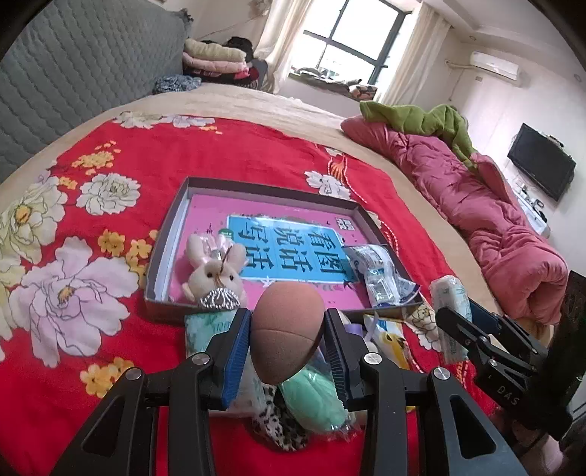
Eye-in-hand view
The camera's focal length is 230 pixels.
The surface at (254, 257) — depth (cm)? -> ~27.2 centimeters
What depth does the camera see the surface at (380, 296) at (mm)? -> ~257 millimeters
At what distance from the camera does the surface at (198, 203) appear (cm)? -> ~32.1 centimeters
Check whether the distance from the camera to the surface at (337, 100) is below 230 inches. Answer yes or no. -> Yes
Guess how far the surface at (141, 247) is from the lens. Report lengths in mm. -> ~222 millimeters
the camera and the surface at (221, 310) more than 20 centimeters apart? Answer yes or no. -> No
